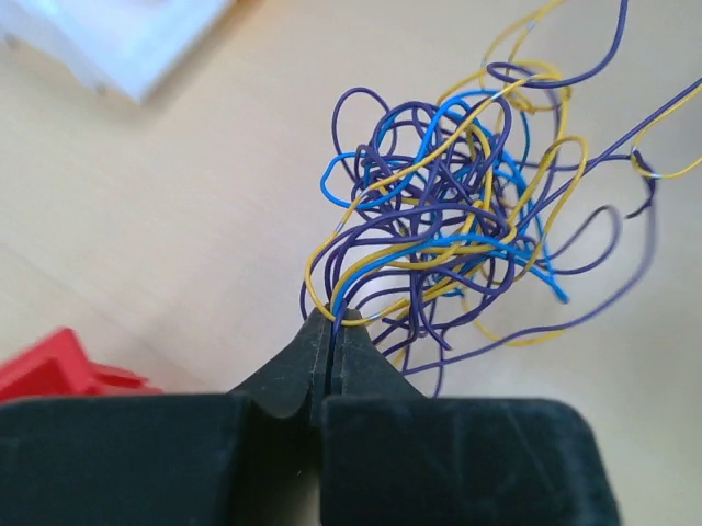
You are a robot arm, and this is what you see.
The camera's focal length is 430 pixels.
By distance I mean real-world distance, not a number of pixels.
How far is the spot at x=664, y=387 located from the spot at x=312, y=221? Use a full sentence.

Measured in 3D, the distance from the spot at x=664, y=387 to the spot at x=312, y=221 is 25 centimetres.

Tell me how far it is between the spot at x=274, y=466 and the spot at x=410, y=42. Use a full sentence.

The distance from the spot at x=274, y=466 to the spot at x=410, y=42 is 37 centimetres.

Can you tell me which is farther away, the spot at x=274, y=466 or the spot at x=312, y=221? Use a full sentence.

In this photo, of the spot at x=274, y=466 and the spot at x=312, y=221, the more distant one is the spot at x=312, y=221.

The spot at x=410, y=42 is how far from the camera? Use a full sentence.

The spot at x=410, y=42 sits 35 centimetres from the camera.

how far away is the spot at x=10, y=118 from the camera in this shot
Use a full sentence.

By my estimate, the spot at x=10, y=118 is 32 centimetres from the camera.

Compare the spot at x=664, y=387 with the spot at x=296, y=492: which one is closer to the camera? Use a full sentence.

The spot at x=664, y=387 and the spot at x=296, y=492 differ in depth, and the closer of them is the spot at x=296, y=492.

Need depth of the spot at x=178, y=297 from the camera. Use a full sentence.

The spot at x=178, y=297 sits 28 centimetres from the camera.

